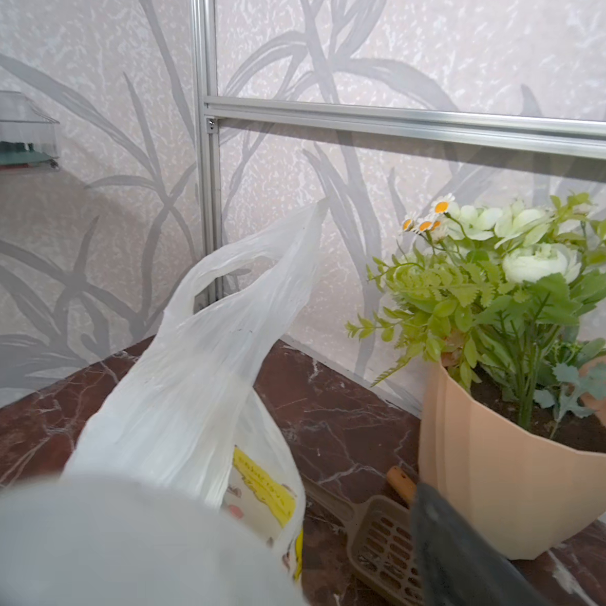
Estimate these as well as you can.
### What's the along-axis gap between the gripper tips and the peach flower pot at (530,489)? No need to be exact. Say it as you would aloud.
fourteen centimetres

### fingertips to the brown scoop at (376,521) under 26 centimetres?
nope

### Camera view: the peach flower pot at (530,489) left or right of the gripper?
right

